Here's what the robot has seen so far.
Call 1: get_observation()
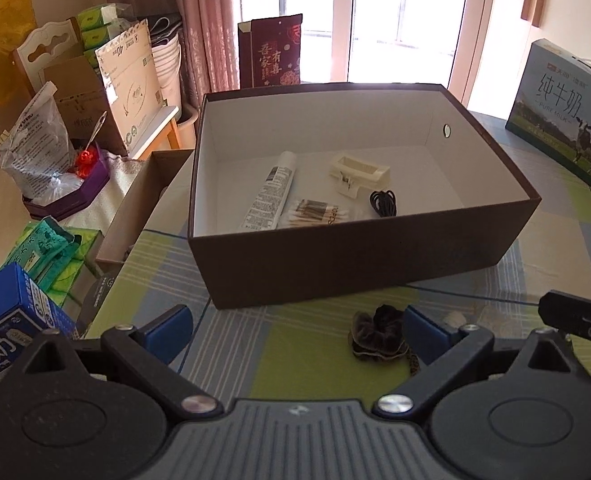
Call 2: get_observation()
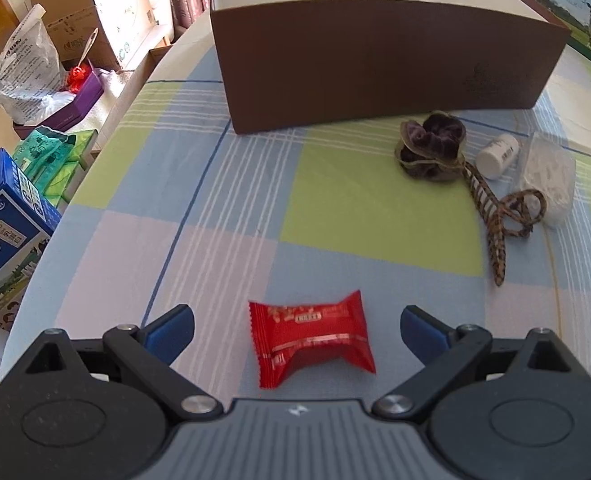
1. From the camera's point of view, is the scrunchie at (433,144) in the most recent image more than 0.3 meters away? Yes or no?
no
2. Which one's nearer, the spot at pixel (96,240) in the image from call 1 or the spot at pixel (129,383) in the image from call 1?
spot at pixel (129,383) in the image from call 1
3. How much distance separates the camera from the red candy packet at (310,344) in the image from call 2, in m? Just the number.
0.165
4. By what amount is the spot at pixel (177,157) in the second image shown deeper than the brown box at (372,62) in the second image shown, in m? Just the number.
0.041
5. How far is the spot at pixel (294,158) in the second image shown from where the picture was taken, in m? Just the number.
0.268
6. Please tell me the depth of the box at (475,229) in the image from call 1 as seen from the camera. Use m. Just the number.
0.294
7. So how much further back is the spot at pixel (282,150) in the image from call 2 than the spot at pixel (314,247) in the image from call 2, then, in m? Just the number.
0.045
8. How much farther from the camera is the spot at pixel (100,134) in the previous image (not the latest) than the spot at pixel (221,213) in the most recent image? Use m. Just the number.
0.726
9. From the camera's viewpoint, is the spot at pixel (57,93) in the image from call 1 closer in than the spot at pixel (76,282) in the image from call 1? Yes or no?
no
